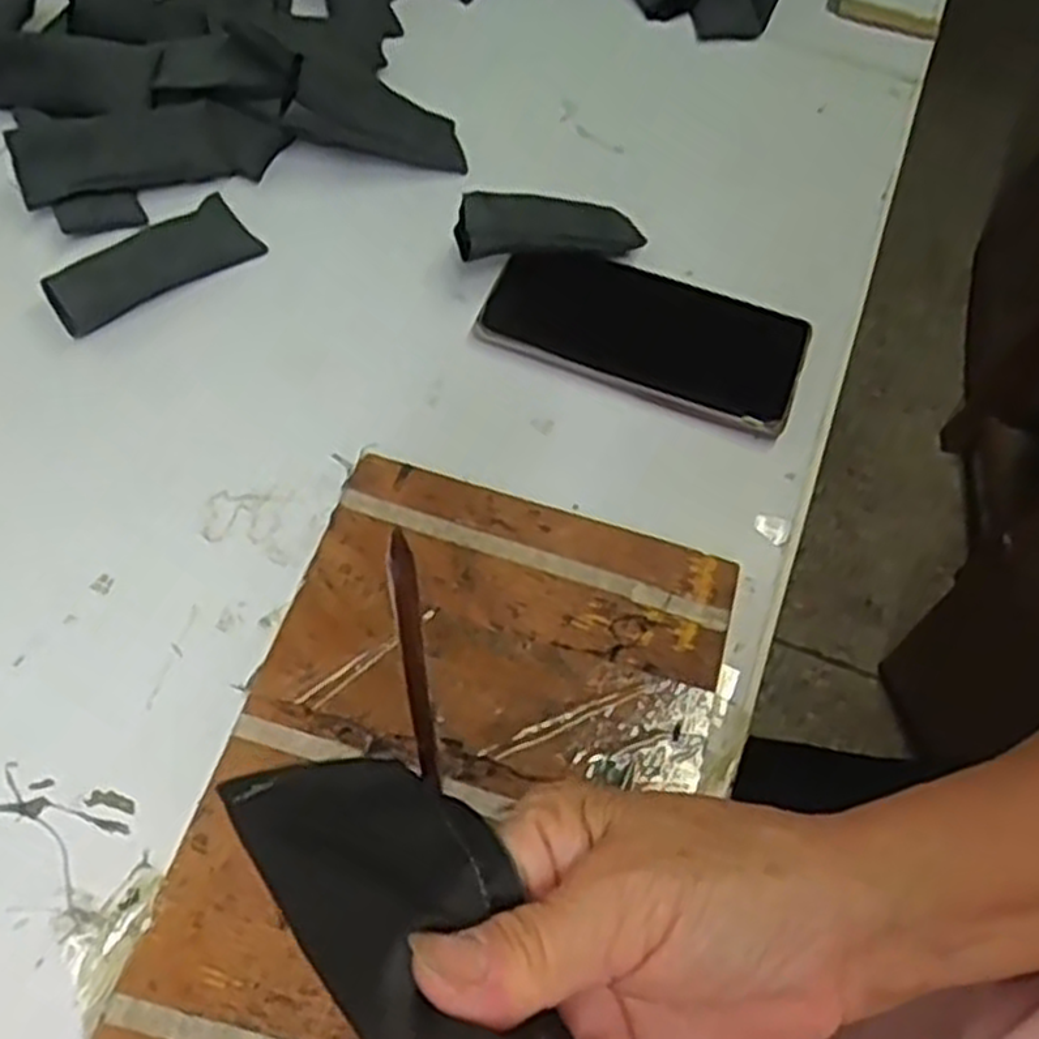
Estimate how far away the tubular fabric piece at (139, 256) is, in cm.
48.4
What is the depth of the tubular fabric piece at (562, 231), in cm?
50.5
